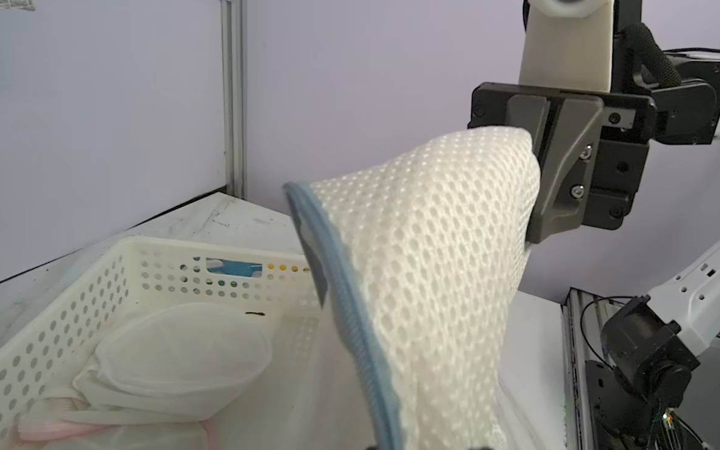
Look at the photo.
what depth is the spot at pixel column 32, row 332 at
42 centimeters, roughly.
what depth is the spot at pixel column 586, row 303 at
70 centimeters, roughly.
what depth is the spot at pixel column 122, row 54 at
66 centimeters, roughly.
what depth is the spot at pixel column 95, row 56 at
63 centimeters, roughly.
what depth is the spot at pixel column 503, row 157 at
11 centimeters, roughly.
